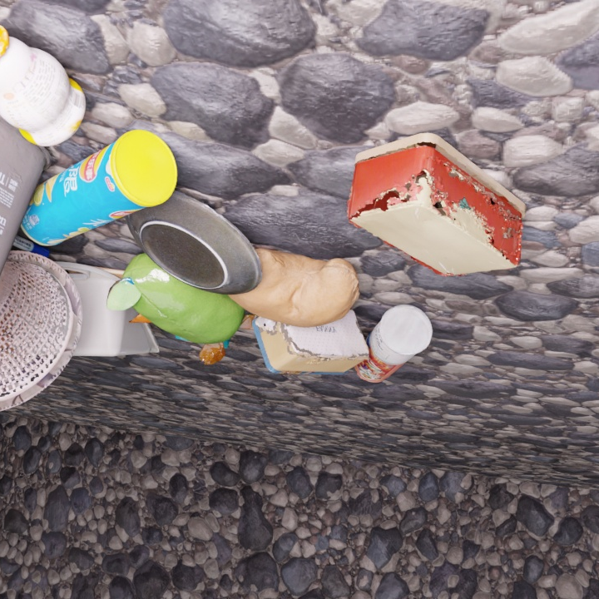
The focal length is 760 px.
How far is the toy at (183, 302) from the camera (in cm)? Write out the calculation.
Edges: (122, 275), (231, 338)
True span parallel to the image plane ~ 17.4 cm
Span in the image = sqrt((231 - 122)**2 + (338 - 275)**2) = 126 px
Depth = focal length * true span / span in the image = 760 * 17.4 / 126 = 105.0 cm
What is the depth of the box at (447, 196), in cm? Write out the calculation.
Edges: (355, 158), (521, 254)
True span parallel to the image plane ~ 17.2 cm
Span in the image = sqrt((521 - 355)**2 + (254 - 158)**2) = 192 px
Depth = focal length * true span / span in the image = 760 * 17.2 / 192 = 68.1 cm
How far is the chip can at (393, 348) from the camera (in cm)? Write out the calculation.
Edges: (354, 368), (426, 314)
True span parallel to the image plane ~ 13.3 cm
Span in the image = sqrt((426 - 354)**2 + (368 - 314)**2) = 90 px
Depth = focal length * true span / span in the image = 760 * 13.3 / 90 = 112.3 cm
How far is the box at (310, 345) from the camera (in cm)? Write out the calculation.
Edges: (259, 348), (365, 340)
True span parallel to the image plane ~ 14.8 cm
Span in the image = sqrt((365 - 259)**2 + (348 - 340)**2) = 106 px
Depth = focal length * true span / span in the image = 760 * 14.8 / 106 = 106.1 cm
